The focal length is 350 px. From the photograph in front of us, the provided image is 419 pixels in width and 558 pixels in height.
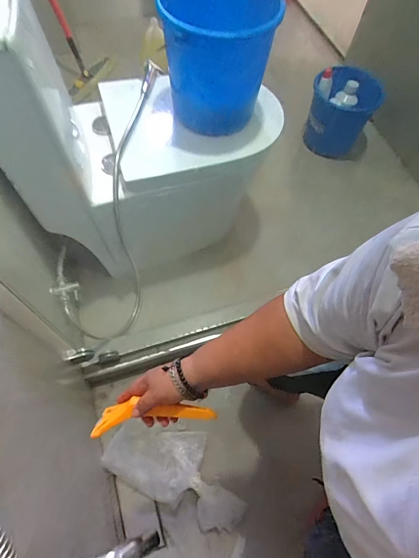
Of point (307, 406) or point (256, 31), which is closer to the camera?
point (256, 31)

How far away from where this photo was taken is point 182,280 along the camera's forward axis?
123.8 centimetres

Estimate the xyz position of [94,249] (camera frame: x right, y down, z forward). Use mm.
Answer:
(-331, -85, 992)

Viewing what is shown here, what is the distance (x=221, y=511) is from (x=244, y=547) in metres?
0.095

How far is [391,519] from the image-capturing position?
217mm

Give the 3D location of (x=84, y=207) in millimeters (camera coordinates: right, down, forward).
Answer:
(-296, -169, 822)

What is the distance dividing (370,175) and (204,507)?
1.266 metres

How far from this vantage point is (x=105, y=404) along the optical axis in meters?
1.030

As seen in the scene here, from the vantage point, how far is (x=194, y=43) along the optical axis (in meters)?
0.699

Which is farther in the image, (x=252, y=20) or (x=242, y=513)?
(x=242, y=513)

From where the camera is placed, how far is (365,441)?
0.875ft

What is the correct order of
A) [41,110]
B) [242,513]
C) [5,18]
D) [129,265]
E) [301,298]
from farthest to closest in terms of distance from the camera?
[129,265] > [242,513] > [41,110] > [5,18] > [301,298]

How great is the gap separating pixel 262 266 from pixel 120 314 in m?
0.529

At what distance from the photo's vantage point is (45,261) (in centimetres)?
88.0

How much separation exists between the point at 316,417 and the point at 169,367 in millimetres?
698

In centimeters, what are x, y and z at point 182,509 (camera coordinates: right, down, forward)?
(-6.9, 60.1, 90.3)

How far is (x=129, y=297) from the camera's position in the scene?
1.192m

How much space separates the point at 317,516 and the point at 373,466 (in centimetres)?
83.2

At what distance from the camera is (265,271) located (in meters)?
1.268

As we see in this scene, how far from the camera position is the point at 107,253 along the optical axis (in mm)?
1027

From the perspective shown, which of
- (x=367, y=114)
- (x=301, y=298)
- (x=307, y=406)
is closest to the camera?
(x=301, y=298)

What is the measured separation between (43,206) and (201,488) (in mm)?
799
